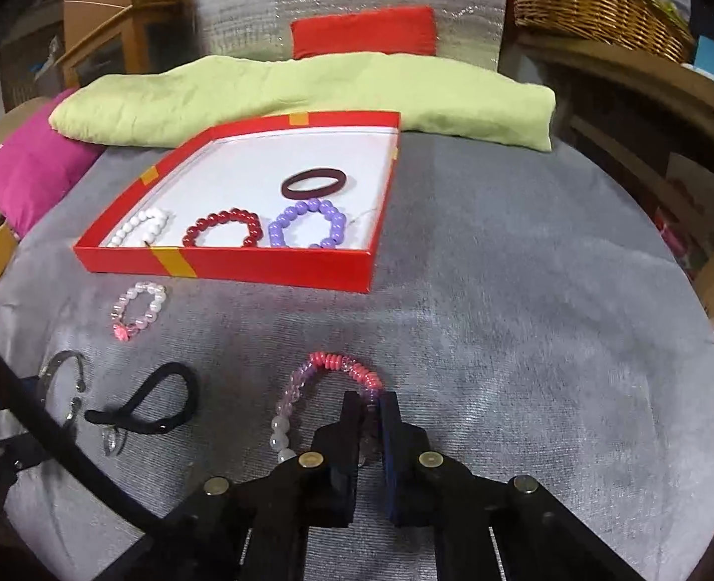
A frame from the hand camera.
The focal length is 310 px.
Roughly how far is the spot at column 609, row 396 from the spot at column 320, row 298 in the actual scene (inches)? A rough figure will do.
7 in

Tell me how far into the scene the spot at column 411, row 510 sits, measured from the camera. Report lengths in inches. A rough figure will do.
2 in

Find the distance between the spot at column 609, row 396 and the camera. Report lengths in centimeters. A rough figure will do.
12 cm

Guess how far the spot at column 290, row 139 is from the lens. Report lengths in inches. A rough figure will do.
13 in

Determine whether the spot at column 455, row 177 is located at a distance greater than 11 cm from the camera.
Yes

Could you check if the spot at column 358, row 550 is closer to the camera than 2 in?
No

